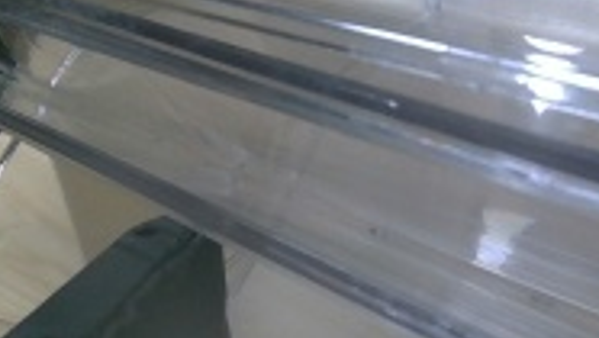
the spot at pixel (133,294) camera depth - 7.8 cm.
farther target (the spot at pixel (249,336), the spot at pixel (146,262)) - The spot at pixel (249,336).
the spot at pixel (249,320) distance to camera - 33.0 cm.
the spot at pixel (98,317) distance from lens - 7.4 cm.
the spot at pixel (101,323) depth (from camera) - 7.3 cm.
